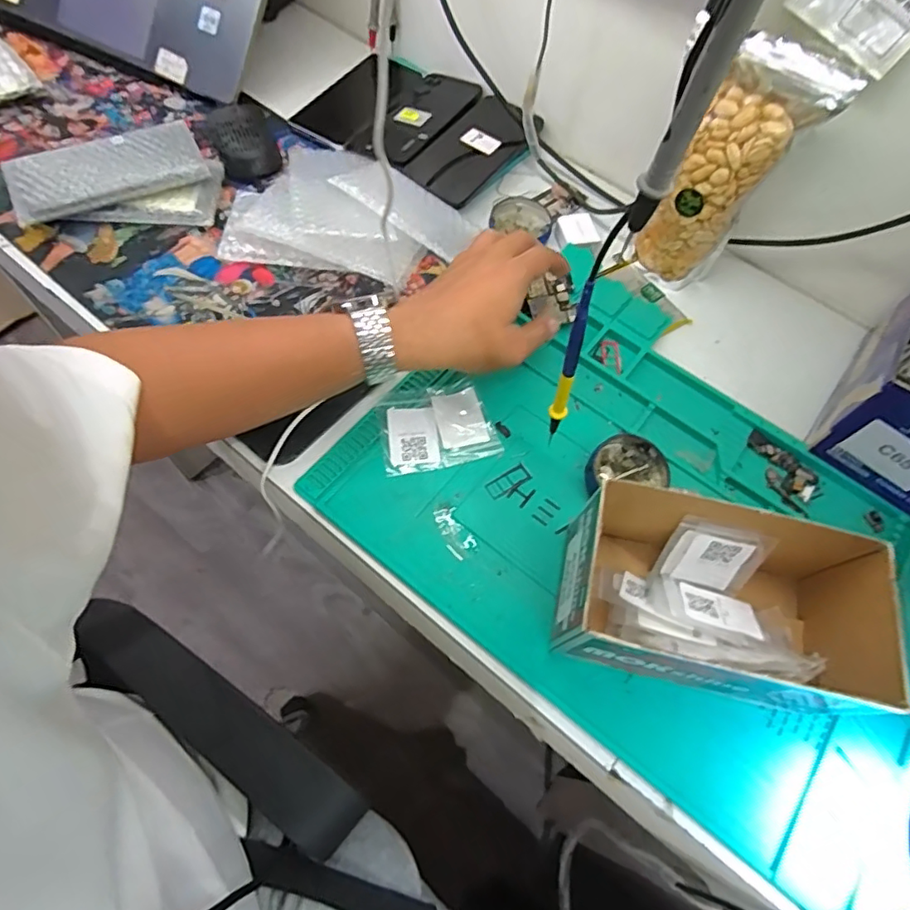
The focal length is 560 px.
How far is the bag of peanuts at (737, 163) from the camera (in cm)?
47.7
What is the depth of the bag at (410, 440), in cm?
45.5
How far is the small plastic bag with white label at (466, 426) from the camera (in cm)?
46.7
